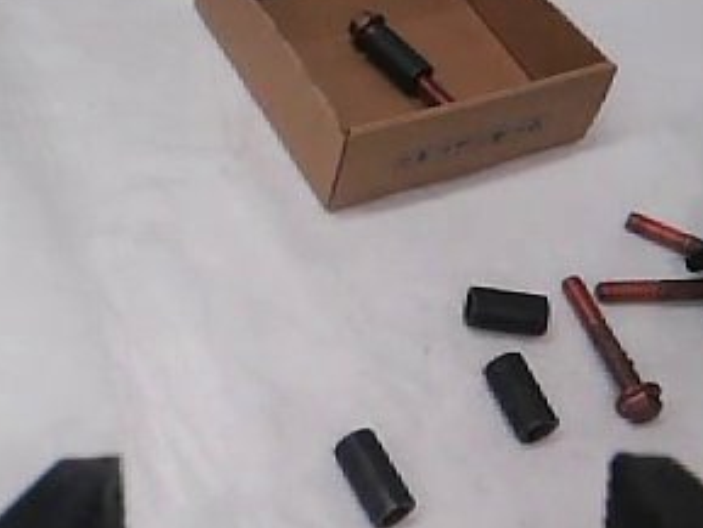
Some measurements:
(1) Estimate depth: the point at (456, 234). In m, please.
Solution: 0.532 m
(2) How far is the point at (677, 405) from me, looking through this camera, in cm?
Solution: 49.8 cm
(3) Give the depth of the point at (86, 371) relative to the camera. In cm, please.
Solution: 45.3 cm
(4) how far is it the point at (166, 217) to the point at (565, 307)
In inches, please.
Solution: 6.9 in
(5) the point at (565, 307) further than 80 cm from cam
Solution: No
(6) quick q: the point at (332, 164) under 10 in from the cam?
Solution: No
